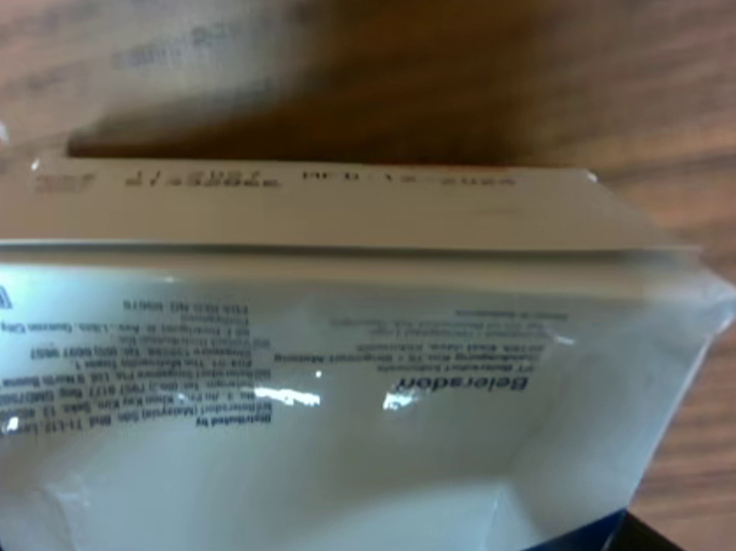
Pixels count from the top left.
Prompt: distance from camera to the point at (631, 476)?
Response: Approximately 67 mm

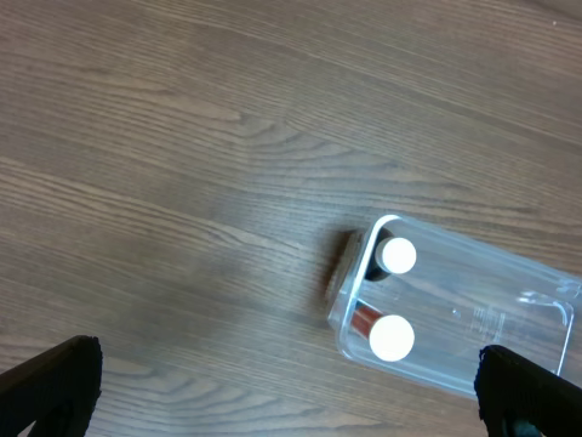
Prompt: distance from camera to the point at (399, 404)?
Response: Approximately 433 mm

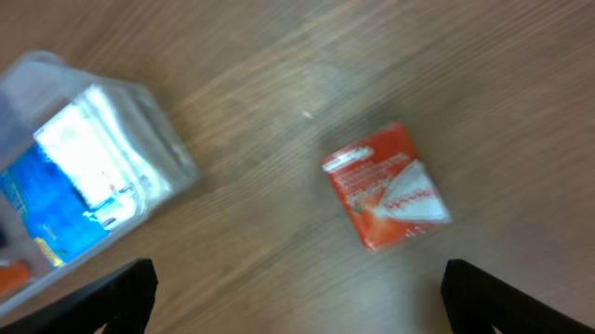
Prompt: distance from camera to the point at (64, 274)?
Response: Approximately 354 mm

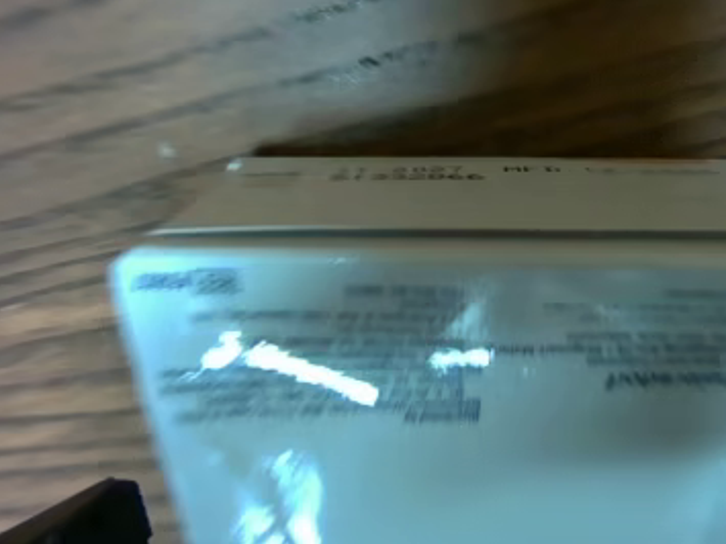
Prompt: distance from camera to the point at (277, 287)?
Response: Approximately 66 mm

